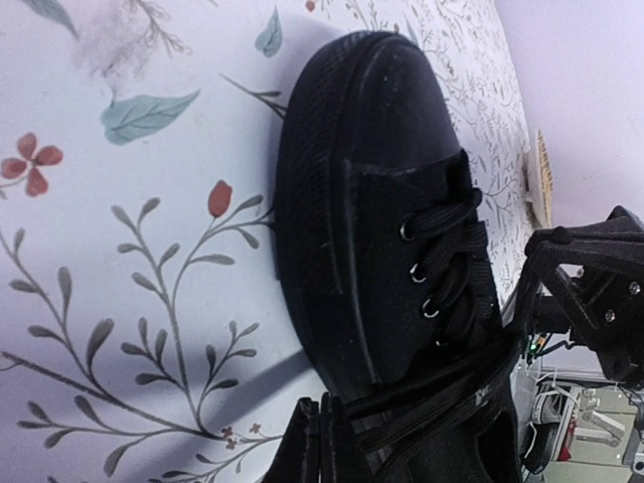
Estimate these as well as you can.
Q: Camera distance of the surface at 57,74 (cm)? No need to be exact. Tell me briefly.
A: Looks like 6 cm.
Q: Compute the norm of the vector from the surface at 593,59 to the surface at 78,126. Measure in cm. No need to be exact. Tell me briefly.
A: 79 cm
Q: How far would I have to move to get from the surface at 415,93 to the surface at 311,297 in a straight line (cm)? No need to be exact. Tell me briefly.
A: Roughly 7 cm.
